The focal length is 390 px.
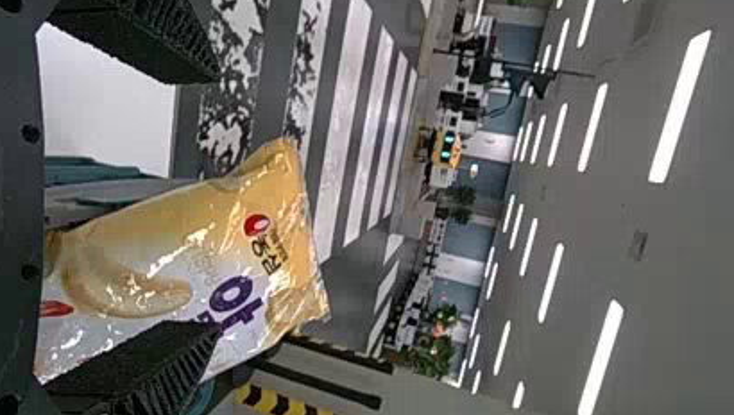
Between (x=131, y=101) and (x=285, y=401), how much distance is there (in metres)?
1.915

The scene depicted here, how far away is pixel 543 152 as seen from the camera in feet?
28.224

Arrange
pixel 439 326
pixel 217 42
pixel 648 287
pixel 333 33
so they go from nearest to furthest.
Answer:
pixel 217 42
pixel 333 33
pixel 648 287
pixel 439 326

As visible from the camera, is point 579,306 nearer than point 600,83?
Yes

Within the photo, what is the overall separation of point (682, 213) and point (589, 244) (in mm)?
1875

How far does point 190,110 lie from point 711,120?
3.479 meters

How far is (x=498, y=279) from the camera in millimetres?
10558

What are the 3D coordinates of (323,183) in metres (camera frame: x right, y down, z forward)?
(-0.349, -0.193, 3.094)

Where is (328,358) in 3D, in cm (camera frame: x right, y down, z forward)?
(-29.4, 115.7, 297.8)

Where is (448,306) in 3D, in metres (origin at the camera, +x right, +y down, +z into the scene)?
(2.201, 2.689, 10.520)

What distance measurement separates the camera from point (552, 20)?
36.764 feet

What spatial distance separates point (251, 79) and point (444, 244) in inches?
509.98

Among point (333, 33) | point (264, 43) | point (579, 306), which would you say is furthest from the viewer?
point (579, 306)

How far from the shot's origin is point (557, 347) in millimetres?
4990

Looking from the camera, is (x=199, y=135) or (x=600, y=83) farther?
(x=600, y=83)

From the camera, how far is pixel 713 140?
8.931 ft

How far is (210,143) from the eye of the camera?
66.01 inches

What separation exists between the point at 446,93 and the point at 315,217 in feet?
20.677

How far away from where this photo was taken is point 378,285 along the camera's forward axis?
6827 mm

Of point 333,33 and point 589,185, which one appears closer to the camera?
point 333,33

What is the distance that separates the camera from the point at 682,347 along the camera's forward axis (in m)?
2.570

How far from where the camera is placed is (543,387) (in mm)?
5198

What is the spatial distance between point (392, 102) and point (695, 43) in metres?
2.906
